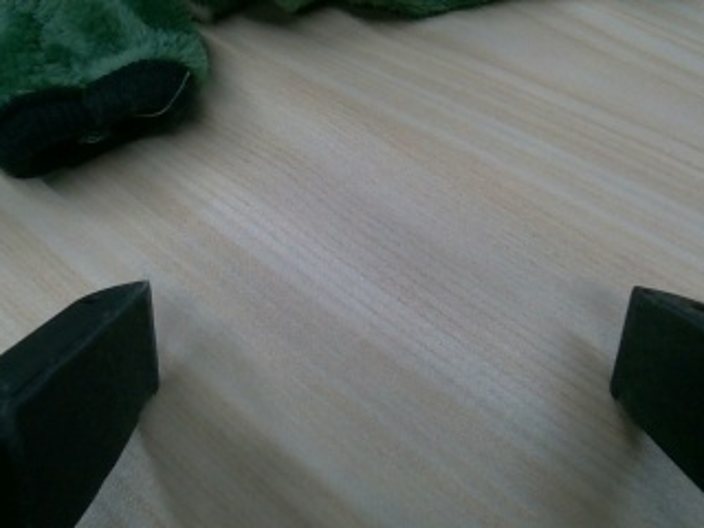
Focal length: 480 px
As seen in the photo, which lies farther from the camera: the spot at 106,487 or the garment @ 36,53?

the garment @ 36,53

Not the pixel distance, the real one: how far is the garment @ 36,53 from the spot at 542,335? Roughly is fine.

13 cm

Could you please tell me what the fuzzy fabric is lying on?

A light wood-grain surface

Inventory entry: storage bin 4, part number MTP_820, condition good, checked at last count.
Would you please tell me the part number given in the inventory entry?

The part number is MTP_820.

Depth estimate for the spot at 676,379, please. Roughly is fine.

7 cm

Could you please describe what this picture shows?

A fuzzy green fabric item with a black cuff-like edge lies on a pale wood-grain surface, with two black gripper fingers at the sides of the view.

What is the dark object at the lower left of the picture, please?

A black gripper finger

